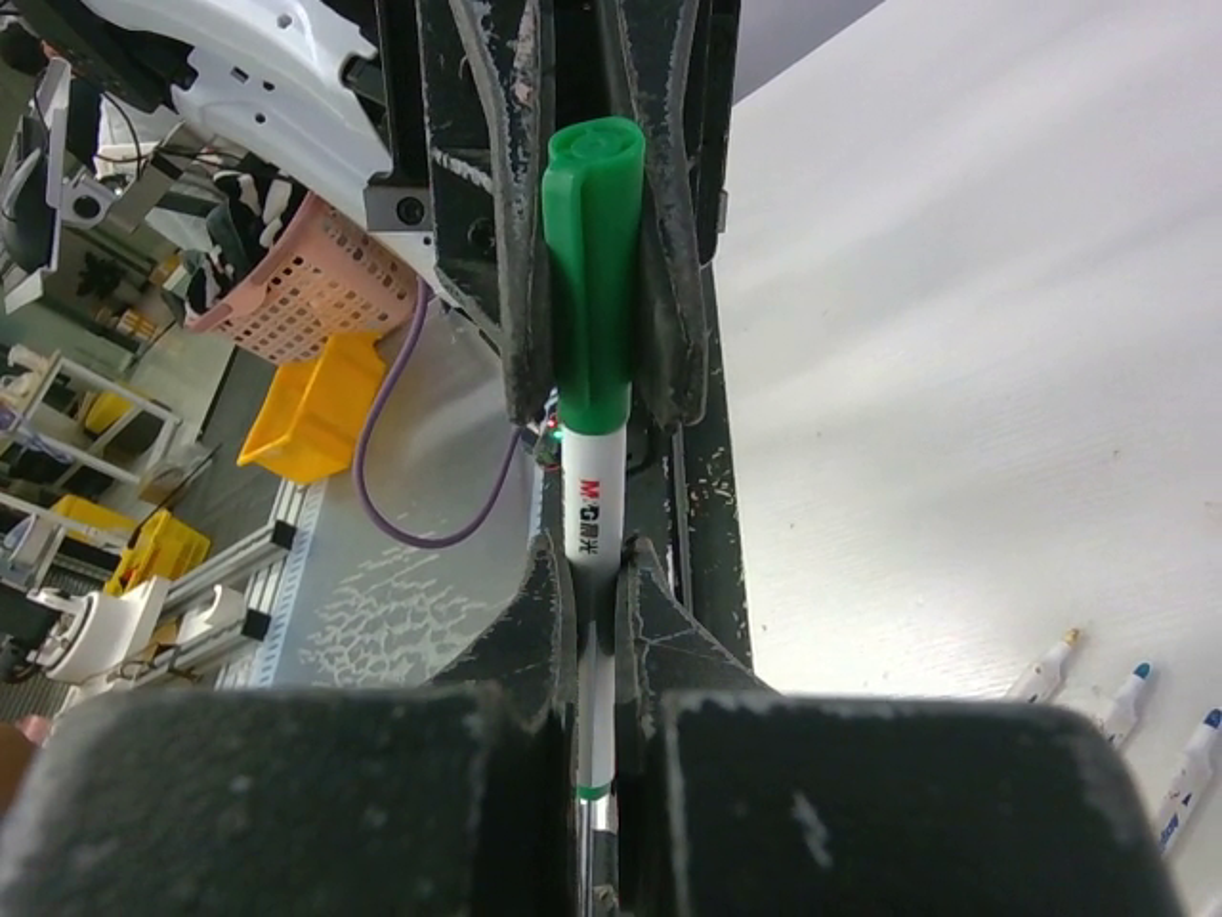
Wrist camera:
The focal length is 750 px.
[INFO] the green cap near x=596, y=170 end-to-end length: 4 cm
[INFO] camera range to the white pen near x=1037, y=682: 30 cm
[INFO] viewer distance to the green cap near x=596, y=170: 8 cm
